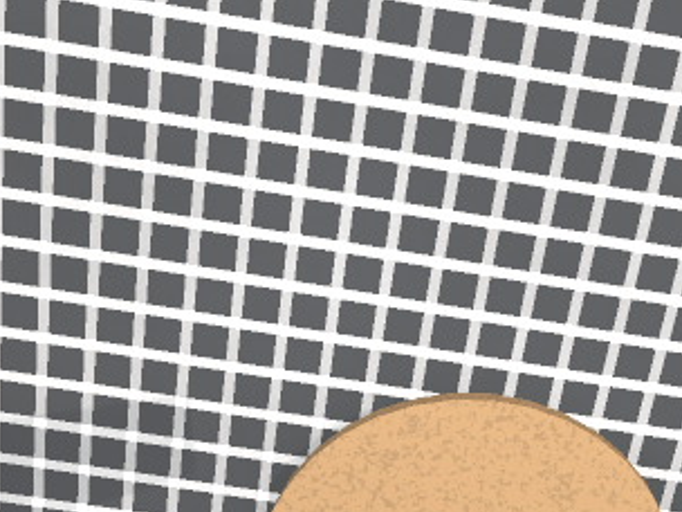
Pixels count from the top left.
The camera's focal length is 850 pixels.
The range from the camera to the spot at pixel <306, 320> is 7.5in.
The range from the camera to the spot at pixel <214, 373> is 7.7in.
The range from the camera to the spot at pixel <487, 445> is 7.4in.
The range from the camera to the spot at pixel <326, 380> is 7.6in.
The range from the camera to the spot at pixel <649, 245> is 7.0in.
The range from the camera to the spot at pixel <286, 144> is 7.1in.
